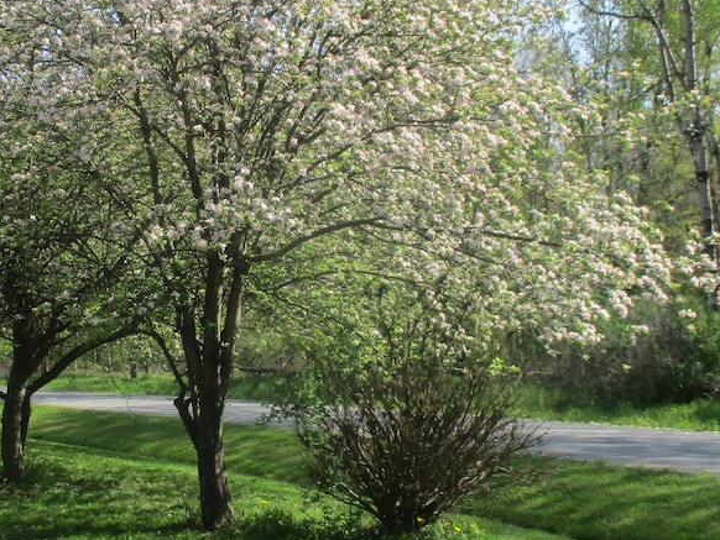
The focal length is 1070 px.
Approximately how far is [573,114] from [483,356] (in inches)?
103

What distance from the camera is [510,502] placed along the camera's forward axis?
13.5 metres

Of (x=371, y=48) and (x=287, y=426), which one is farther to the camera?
(x=287, y=426)

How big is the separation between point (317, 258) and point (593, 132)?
5.07m

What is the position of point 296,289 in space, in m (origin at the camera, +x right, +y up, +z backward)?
(-0.69, -0.21, -11.46)

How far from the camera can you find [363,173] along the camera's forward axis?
374 inches

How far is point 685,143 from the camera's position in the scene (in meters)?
29.6

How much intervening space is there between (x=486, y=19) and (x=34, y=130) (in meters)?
4.28

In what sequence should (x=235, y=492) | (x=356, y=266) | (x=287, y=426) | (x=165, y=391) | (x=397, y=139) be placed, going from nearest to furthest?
1. (x=397, y=139)
2. (x=356, y=266)
3. (x=235, y=492)
4. (x=287, y=426)
5. (x=165, y=391)

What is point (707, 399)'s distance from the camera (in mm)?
22264

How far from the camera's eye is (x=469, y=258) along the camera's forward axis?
32.8 ft

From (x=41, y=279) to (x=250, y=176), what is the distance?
115 inches

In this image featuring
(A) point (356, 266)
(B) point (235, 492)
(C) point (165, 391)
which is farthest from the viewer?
(C) point (165, 391)

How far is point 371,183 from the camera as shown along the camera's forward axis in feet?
31.2

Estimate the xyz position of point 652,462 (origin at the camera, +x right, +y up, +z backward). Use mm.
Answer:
(3767, -2500, -14667)

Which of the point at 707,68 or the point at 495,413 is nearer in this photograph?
the point at 495,413

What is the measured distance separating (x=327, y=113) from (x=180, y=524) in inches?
196

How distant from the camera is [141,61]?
875cm

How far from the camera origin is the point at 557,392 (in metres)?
24.7

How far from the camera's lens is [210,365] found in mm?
11067

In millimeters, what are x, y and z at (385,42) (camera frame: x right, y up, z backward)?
(220, 2030, -9537)

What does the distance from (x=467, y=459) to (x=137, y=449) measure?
12.5 m

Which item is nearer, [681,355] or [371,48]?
[371,48]
